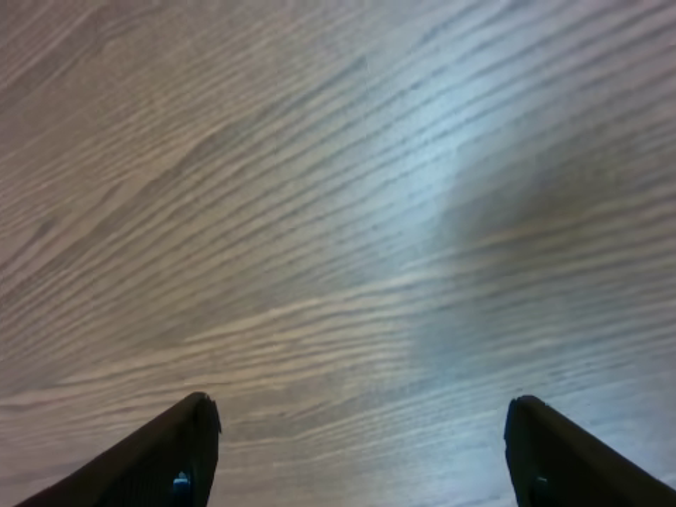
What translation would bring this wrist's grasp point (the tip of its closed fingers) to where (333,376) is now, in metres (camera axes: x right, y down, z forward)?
(-0.008, 0.048, 0.212)

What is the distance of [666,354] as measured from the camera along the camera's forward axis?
0.24m

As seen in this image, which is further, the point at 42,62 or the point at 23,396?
the point at 23,396

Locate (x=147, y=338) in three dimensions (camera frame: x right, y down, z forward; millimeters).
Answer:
(-143, 64, 351)

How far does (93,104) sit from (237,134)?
0.11 meters

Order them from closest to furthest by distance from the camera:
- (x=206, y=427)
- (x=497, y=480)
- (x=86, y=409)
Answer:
1. (x=206, y=427)
2. (x=497, y=480)
3. (x=86, y=409)

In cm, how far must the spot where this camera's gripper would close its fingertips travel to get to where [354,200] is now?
19.0

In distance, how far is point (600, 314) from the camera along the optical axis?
0.798 feet

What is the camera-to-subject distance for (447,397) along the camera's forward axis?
0.933 feet

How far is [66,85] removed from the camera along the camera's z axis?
12.52 inches

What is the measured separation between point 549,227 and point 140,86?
0.27m

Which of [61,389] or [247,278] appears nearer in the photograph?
[247,278]

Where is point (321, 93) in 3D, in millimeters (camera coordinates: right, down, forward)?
(-9, -92, 263)

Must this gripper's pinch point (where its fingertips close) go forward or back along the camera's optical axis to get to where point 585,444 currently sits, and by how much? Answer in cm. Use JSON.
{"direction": "back", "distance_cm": 2.8}

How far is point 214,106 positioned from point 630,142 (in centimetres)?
23.5

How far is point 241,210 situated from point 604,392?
0.24m

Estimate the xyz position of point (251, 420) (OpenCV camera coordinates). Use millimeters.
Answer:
(-63, 123, 339)

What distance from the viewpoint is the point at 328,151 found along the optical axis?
0.27m

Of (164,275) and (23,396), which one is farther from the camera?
(23,396)

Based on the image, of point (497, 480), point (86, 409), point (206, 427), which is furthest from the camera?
point (86, 409)

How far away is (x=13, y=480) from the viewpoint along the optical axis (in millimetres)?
446

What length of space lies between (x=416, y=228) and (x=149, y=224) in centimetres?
18.6

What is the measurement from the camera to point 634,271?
23.3cm

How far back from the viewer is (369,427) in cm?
30.8

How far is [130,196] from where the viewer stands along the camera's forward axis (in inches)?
12.74

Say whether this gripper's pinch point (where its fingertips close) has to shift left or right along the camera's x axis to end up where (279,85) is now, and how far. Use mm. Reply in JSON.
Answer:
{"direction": "left", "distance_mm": 39}

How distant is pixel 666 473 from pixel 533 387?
0.290 feet
